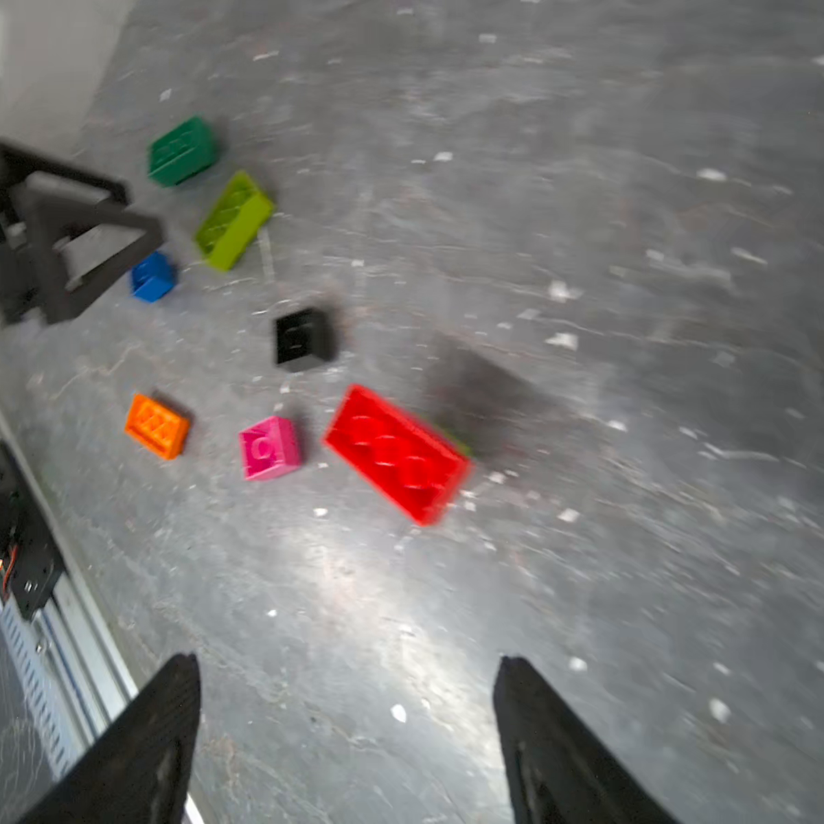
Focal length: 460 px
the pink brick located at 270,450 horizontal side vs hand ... Left.
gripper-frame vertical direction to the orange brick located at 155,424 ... Down.
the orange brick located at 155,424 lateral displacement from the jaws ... Left by 166 mm.
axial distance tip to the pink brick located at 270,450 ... 193 mm.
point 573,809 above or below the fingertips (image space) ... Below.
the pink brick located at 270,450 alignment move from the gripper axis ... Left by 57 mm, then down by 65 mm.
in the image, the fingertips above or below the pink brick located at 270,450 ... Below.
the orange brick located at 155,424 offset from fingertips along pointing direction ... 270 mm.
